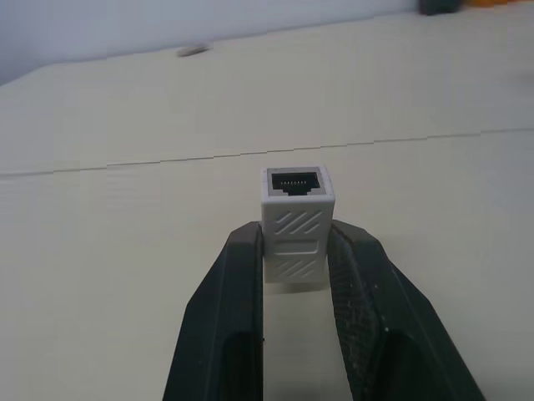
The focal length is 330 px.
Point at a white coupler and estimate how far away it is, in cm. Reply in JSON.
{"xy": [294, 219], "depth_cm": 9.2}
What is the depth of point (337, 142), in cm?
22.4
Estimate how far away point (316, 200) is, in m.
0.09
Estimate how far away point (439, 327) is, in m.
0.06
